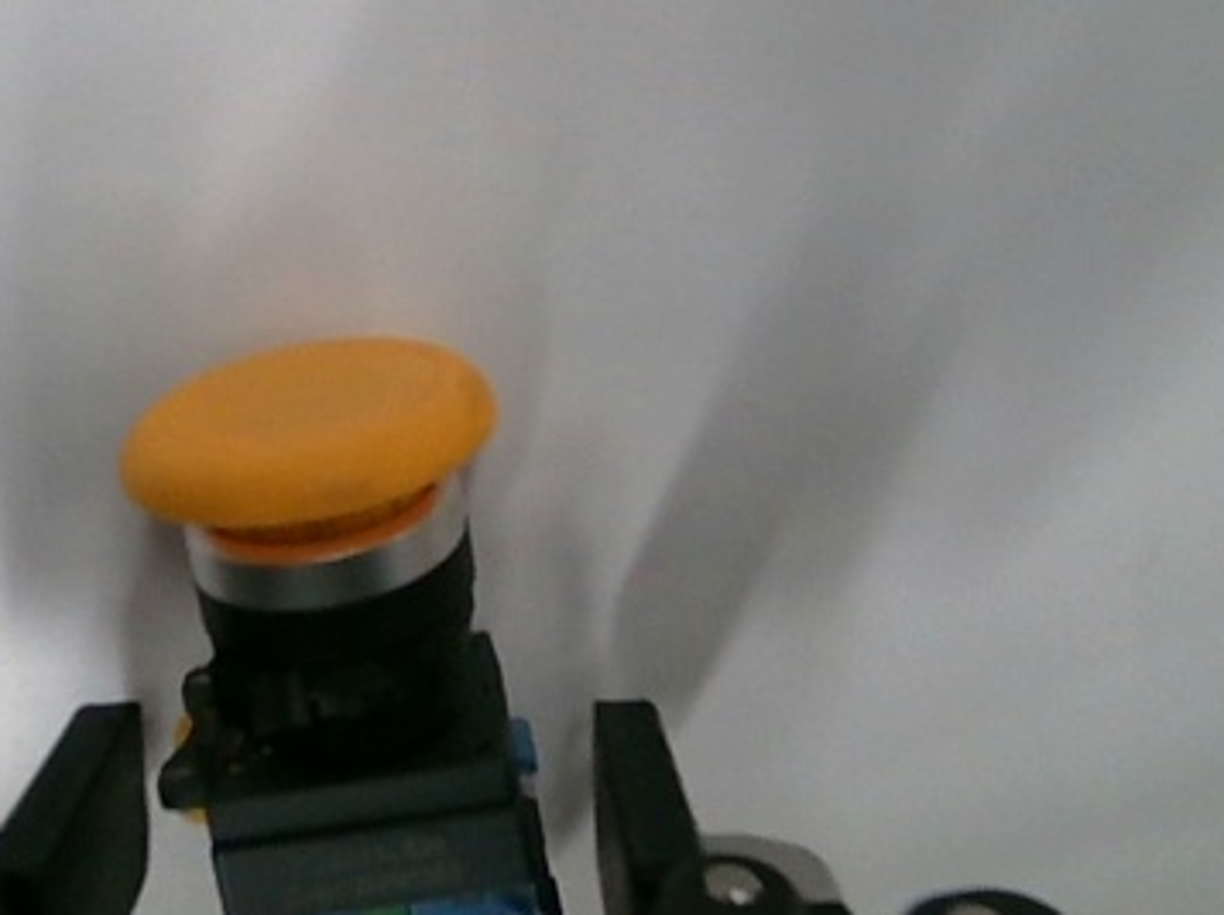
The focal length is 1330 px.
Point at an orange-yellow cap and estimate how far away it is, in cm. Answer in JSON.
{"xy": [313, 430], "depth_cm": 12.6}
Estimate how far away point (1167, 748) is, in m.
0.169
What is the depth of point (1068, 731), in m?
0.168
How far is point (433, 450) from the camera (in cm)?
12.6
